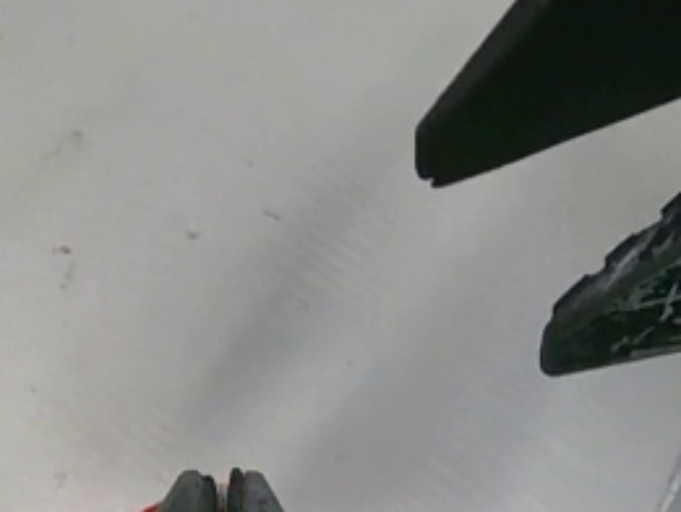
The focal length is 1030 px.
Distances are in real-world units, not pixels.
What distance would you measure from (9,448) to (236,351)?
0.257ft

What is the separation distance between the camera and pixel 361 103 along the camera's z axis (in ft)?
1.280

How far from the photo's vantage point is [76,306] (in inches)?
12.28

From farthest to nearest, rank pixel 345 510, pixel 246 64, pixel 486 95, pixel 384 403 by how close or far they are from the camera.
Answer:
1. pixel 246 64
2. pixel 384 403
3. pixel 345 510
4. pixel 486 95

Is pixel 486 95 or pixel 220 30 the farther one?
pixel 220 30

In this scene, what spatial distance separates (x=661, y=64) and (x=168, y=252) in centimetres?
18.0

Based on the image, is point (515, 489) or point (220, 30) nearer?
point (515, 489)

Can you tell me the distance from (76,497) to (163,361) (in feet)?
0.168

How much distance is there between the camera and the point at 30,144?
0.331m

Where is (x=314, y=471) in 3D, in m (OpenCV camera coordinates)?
(-0.008, 0.068, 0.317)

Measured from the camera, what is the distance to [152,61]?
14.30 inches

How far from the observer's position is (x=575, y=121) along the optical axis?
0.199 meters

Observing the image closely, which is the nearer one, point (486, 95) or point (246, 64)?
point (486, 95)

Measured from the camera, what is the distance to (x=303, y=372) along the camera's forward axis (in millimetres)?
331

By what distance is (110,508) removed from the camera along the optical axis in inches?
11.33

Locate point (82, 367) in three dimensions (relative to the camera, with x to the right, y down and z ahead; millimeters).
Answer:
(-79, 34, 304)

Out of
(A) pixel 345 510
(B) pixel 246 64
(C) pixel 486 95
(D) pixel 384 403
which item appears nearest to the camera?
(C) pixel 486 95

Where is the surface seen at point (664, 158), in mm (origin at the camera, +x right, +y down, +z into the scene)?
(129, -38, 436)

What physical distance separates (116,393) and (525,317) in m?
0.152

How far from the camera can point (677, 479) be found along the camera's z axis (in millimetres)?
370

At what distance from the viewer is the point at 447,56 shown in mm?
416

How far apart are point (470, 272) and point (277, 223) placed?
7.3cm

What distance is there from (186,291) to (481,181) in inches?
4.99
